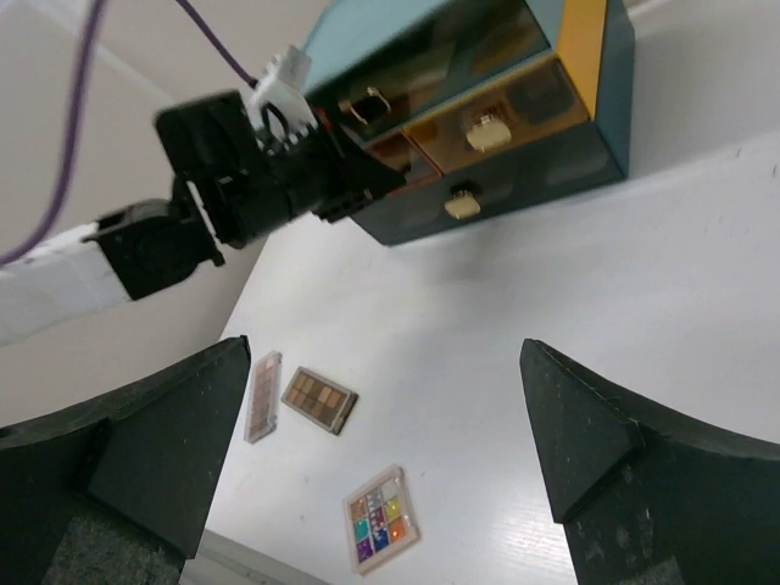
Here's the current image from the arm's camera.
Prompt: Seen from the wrist camera, should the robot steer its gripper right or left to approach the gold drawer knob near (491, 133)?
Response: right

Prompt: After turning the image a quarter turn counterclockwise, would the brown eyeshadow palette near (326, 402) sit above or below the gold drawer knob?
Response: below

Prompt: Judging by the camera image, is 'the gripper is not to the left of the brown eyeshadow palette' false or true?
Response: true

